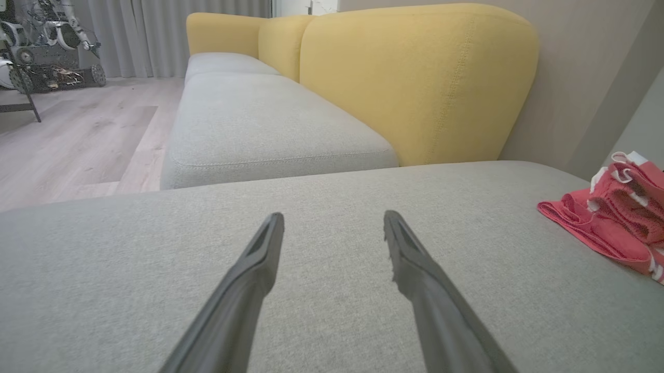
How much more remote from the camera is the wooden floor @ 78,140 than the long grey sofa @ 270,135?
About 716 millimetres
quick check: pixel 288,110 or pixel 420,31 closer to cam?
Pixel 420,31
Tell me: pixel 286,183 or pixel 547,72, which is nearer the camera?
Pixel 286,183
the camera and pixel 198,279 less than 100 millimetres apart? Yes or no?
No
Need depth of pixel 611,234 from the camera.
About 297 millimetres
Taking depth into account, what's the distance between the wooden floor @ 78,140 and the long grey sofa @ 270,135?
About 1419 millimetres
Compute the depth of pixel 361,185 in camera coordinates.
About 387 millimetres
